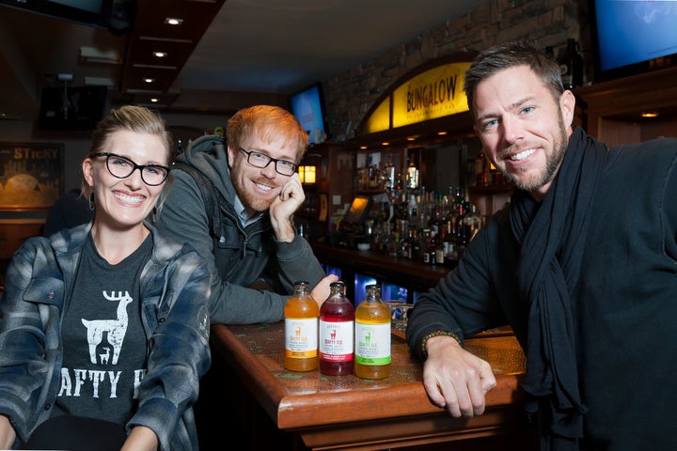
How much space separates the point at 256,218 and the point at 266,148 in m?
0.29

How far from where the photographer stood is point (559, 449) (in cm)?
139

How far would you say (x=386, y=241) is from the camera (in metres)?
5.79

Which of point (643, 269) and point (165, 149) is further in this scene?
point (165, 149)

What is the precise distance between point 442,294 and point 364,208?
4.54m

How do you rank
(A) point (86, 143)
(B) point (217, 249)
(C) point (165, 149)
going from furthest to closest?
(A) point (86, 143) > (B) point (217, 249) > (C) point (165, 149)

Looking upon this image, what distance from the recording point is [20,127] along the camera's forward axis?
9719 mm

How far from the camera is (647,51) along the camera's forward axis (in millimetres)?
3162

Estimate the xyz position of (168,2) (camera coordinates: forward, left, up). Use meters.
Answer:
(4.04, 1.11, 1.45)

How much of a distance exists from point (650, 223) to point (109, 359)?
1.38m

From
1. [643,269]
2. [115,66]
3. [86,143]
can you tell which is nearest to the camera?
[643,269]

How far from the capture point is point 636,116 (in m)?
3.33

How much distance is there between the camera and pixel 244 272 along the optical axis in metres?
2.51

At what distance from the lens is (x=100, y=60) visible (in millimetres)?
6645

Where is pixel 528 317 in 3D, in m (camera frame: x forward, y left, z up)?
(1.45, -0.45, -0.21)

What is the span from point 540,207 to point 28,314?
4.49 feet

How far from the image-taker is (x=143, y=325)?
1714 millimetres

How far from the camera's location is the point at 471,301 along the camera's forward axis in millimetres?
1810

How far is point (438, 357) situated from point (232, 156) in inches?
51.3

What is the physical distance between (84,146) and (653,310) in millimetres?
9838

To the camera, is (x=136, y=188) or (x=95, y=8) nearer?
(x=136, y=188)

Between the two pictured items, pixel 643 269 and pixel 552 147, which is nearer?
pixel 643 269

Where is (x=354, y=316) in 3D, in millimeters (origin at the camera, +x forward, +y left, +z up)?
(1483, -39, -217)
